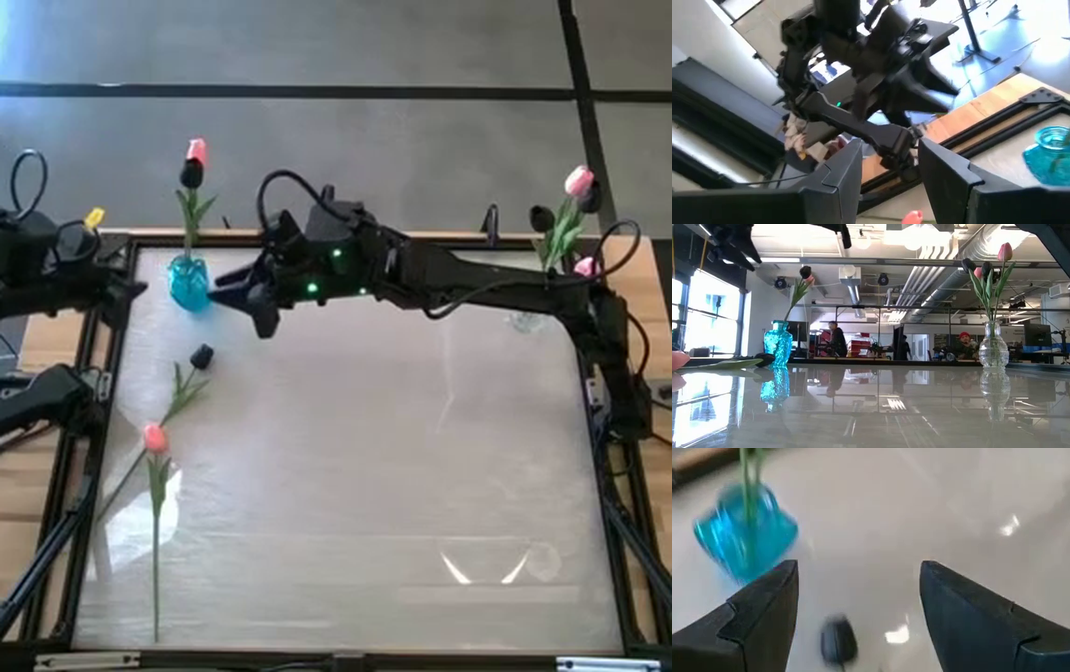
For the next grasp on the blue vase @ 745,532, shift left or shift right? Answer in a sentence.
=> With the gripper as reference, the blue vase @ 745,532 sits to the left.
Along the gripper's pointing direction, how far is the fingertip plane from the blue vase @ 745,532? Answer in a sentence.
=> Along where the gripper points, the separation between its tips and the blue vase @ 745,532 is 15.0 cm.
